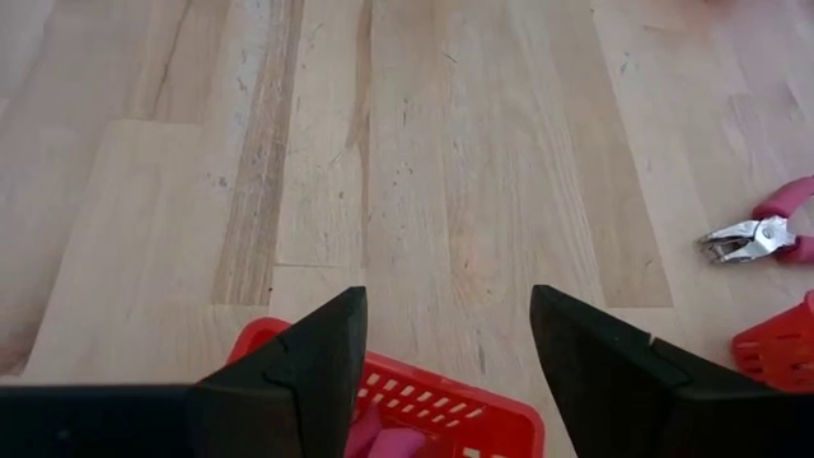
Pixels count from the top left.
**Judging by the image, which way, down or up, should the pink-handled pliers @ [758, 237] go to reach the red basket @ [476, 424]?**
Down

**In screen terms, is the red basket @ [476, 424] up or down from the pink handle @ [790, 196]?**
Down

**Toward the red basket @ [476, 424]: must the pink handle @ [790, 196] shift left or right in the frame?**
Left

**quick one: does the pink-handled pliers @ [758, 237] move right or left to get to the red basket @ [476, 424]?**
Left

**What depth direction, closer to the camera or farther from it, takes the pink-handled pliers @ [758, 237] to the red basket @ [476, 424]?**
Closer

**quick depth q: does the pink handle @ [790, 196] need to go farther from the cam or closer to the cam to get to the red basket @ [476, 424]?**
Closer

